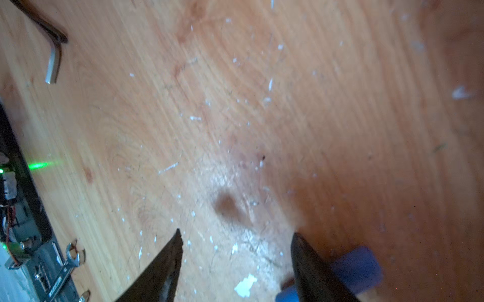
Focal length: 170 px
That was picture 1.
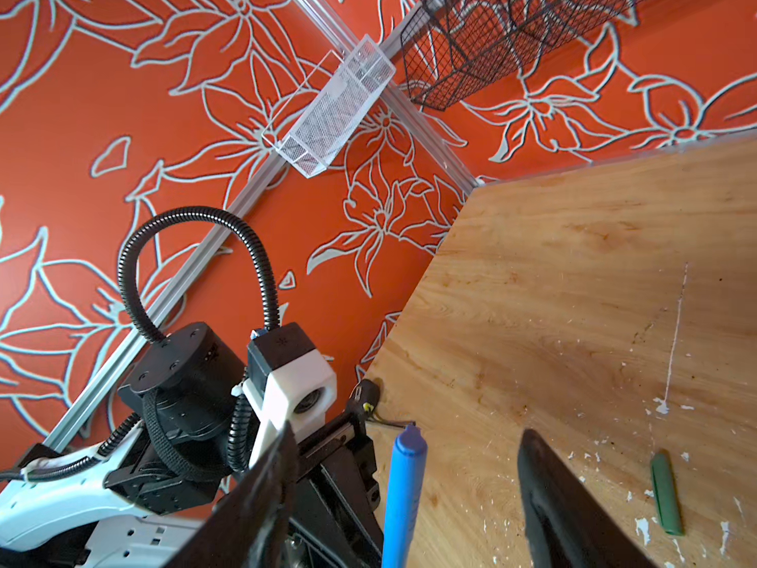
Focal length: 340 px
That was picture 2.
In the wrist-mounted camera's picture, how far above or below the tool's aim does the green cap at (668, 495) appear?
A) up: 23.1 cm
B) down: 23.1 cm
B)
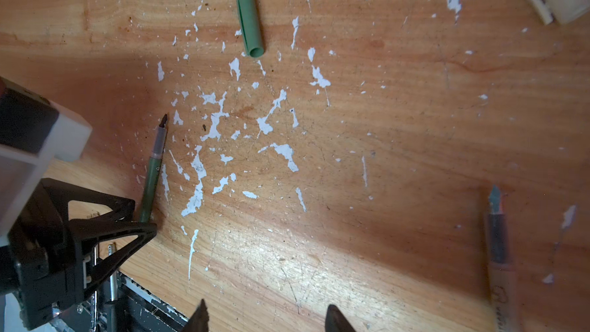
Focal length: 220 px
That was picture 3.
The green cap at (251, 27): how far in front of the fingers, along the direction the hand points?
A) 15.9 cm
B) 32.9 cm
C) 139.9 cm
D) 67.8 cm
A)
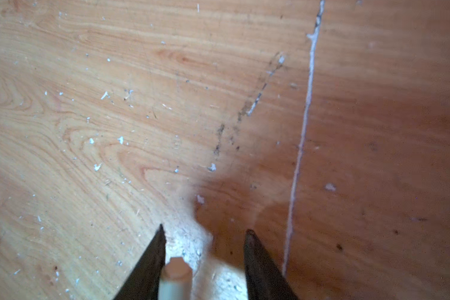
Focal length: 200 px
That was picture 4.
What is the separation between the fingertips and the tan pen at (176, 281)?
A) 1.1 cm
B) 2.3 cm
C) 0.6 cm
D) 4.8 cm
B)
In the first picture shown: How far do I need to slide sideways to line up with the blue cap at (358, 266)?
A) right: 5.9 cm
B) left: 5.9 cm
A)
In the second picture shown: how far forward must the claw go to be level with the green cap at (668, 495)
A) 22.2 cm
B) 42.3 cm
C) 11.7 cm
C)
